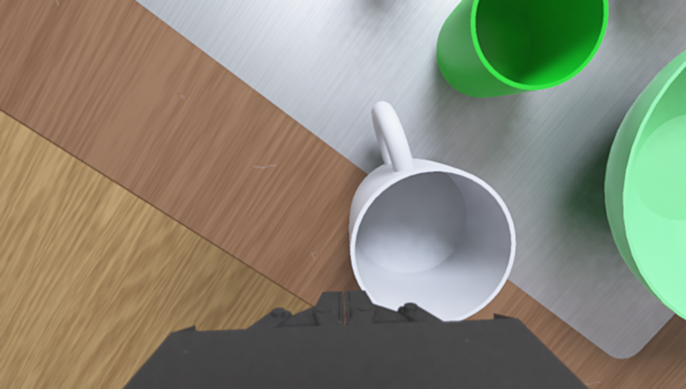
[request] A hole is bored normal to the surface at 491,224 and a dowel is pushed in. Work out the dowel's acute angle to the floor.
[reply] 0 degrees
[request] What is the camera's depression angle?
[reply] 80 degrees
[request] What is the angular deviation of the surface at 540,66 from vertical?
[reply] 1 degree
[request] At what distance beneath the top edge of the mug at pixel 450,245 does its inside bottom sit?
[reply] 6.0 centimetres
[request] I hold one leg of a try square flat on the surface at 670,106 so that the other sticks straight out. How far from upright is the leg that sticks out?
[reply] 33 degrees
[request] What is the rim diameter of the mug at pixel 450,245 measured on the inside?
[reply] 7.3 centimetres
